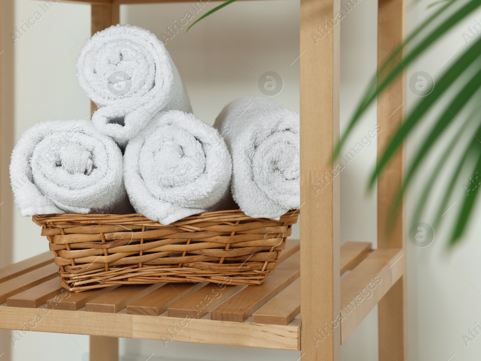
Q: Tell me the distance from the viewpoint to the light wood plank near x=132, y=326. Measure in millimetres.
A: Looks like 892 millimetres.
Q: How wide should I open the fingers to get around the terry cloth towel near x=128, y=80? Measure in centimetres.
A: The terry cloth towel near x=128, y=80: about 10.0 centimetres.
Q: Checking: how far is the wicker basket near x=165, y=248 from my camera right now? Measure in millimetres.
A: Around 942 millimetres.
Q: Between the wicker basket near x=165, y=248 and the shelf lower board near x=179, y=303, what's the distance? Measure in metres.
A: I get 0.061 metres.
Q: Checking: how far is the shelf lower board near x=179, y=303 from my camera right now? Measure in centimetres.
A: Roughly 91.1 centimetres from the viewpoint.
